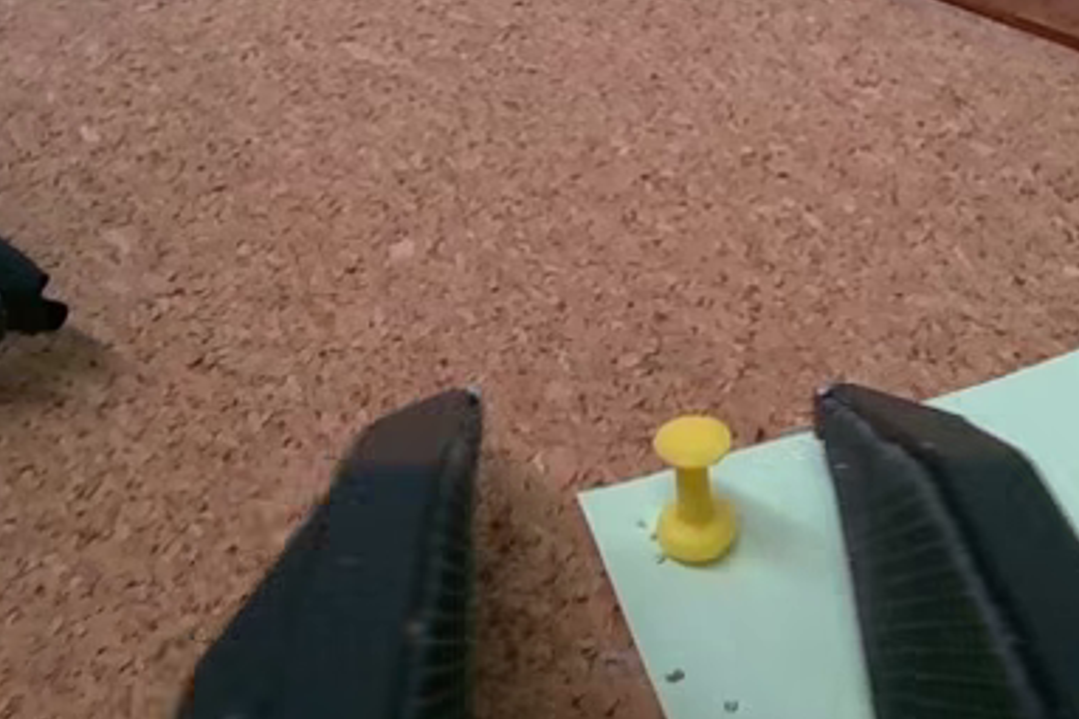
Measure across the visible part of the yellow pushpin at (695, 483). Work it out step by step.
Real size ≈ 1.4 cm
Edge pixels: (693, 415), (698, 564)
Apparent size = √((698 - 693)² + (564 - 415)²) = 149 px
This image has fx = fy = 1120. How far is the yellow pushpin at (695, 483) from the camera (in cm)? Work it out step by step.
Distance from the camera = focal length × real size / apparent size = 1120 × 1.4 / 149 = 10.5 cm
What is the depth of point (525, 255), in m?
0.131
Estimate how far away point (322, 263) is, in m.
0.131
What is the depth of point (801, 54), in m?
0.161
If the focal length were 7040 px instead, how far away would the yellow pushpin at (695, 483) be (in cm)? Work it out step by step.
Distance from the camera = focal length × real size / apparent size = 7040 × 1.4 / 149 = 66.1 cm
